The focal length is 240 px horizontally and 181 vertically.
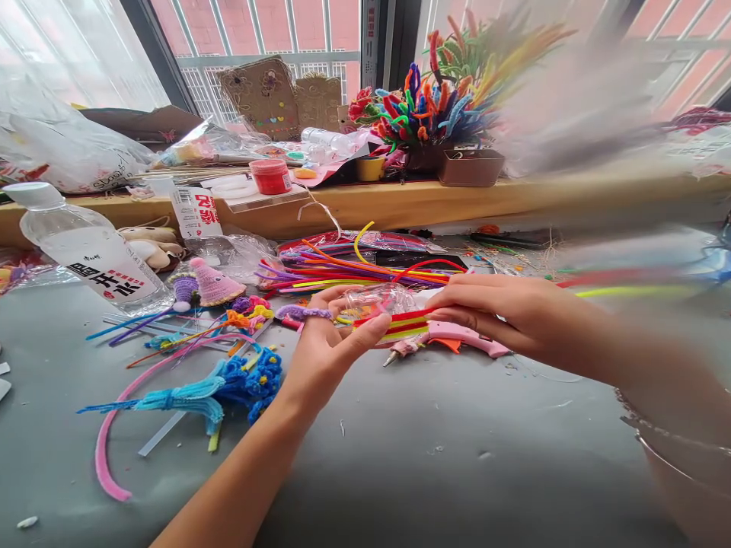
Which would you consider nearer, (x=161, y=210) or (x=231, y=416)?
(x=231, y=416)

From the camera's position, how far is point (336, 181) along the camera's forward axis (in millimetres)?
509

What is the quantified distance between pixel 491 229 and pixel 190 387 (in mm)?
665

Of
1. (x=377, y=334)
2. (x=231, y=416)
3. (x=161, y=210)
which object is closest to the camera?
(x=377, y=334)

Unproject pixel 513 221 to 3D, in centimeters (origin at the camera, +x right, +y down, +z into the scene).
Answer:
(35.0, -16.9, 60.3)

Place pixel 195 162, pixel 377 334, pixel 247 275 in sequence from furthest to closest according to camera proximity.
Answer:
1. pixel 195 162
2. pixel 247 275
3. pixel 377 334

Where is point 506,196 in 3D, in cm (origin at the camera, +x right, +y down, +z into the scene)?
(27.8, -20.6, 50.0)

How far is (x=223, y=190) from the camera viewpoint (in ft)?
1.27

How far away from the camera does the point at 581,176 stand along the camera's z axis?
50.9 centimetres

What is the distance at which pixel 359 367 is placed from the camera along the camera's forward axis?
0.895ft

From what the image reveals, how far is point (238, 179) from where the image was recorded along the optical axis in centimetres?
41.4

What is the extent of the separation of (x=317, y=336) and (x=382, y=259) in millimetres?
341

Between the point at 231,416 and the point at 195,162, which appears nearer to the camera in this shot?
the point at 231,416

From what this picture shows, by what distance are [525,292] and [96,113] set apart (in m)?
1.01

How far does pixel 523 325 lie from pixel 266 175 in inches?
16.24

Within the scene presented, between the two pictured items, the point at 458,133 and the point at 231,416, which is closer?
the point at 231,416

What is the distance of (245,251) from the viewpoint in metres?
0.37

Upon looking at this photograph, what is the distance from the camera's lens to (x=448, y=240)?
0.57 meters

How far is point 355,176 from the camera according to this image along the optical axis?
495 millimetres

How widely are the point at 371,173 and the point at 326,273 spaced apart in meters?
0.31

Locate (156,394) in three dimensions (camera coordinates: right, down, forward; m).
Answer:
(-0.184, 0.140, 0.199)

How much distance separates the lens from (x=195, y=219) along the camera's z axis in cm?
36.8

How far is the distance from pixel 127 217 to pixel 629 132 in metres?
1.04
